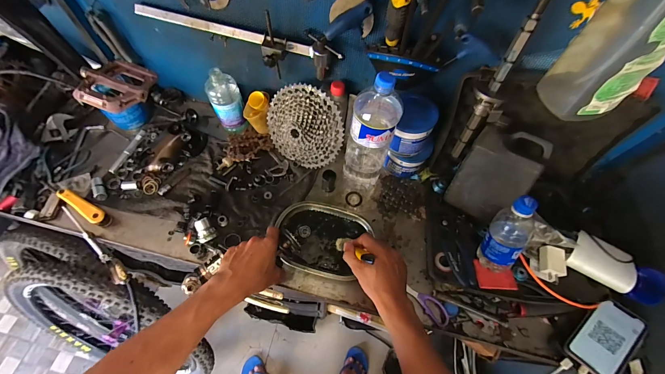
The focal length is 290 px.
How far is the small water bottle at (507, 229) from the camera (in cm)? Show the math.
Edge pixels: (527, 195), (490, 269)
Actual span parallel to the image plane ≈ 14.9 cm
Span in pixels = √((527 − 490)² + (269 − 195)²) = 83 px
Depth = focal length × actual span / span in pixels = 290 × 14.9 / 83 = 52.1 cm
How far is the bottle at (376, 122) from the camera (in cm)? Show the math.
Edge pixels: (391, 73), (351, 180)
Actual span parallel to the image plane ≈ 23.5 cm
Span in pixels = √((391 − 351)² + (180 − 73)²) = 114 px
Depth = focal length × actual span / span in pixels = 290 × 23.5 / 114 = 59.8 cm
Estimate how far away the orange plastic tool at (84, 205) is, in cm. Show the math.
Edge pixels: (56, 192), (104, 221)
Actual span parallel to the image plane ≈ 12.5 cm
Span in pixels = √((104 − 56)² + (221 − 192)²) = 56 px
Depth = focal length × actual span / span in pixels = 290 × 12.5 / 56 = 64.7 cm
